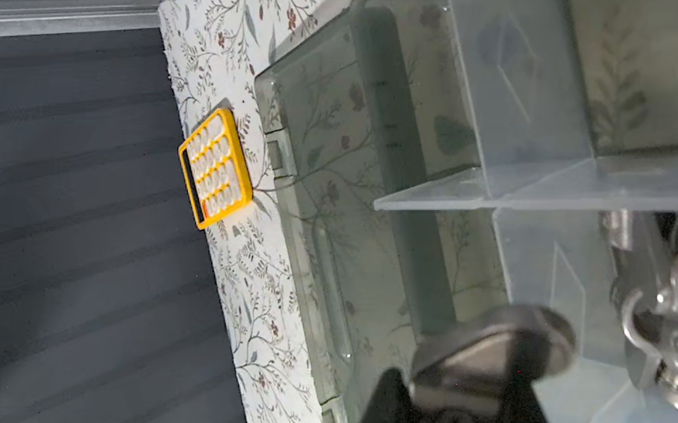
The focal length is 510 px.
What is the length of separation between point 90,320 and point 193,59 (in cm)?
30.9

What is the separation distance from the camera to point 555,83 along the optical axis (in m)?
0.15

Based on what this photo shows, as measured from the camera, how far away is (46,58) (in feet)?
2.15

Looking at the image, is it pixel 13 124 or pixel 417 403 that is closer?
pixel 417 403

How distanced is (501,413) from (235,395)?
69.4cm

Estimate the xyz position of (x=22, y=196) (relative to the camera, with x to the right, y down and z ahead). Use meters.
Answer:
(-0.330, -0.026, 0.649)

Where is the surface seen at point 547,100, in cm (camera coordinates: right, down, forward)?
(6.8, -3.3, 15.2)

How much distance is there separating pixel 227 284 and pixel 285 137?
27.2cm

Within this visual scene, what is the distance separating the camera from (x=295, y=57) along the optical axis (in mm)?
315

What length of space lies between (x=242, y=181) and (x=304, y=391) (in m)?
0.18

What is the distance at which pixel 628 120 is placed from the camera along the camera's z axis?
15.0 centimetres

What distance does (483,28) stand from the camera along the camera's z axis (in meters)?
0.14

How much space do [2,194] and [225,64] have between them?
31.5cm

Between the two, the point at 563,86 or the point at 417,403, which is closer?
the point at 417,403

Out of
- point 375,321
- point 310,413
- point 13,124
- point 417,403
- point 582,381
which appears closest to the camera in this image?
point 417,403

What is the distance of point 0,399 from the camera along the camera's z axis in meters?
0.65

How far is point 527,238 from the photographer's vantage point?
0.14 m

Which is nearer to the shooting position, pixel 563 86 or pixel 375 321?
pixel 563 86

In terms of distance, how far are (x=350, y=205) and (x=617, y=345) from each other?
0.19 meters

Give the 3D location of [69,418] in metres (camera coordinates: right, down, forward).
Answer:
(-0.273, 0.196, 0.673)

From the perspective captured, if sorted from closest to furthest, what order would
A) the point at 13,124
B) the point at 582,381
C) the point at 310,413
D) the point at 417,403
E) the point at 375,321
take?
the point at 417,403
the point at 582,381
the point at 375,321
the point at 310,413
the point at 13,124

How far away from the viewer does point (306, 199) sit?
377 mm

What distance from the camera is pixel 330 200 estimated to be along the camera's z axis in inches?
13.98
